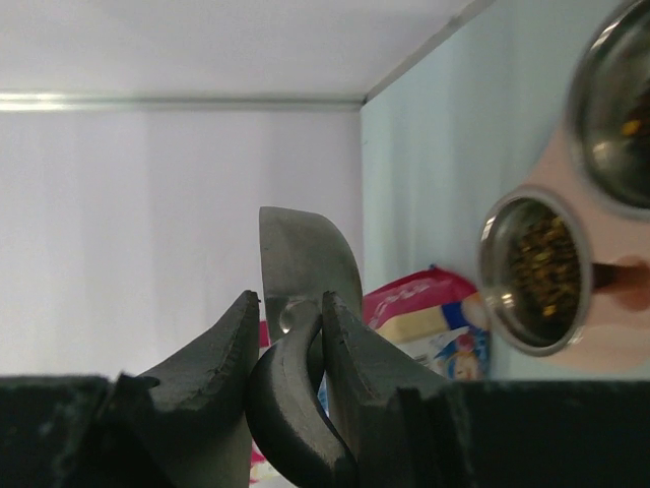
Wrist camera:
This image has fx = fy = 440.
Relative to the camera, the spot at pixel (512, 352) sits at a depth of 0.47 metres.
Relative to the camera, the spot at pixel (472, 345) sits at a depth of 0.49 metres.
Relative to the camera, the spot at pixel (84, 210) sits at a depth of 0.85 metres.
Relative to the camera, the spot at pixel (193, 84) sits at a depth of 0.82 metres.
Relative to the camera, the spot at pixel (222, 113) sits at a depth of 0.90 metres.
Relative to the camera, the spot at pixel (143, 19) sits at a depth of 0.54 metres.
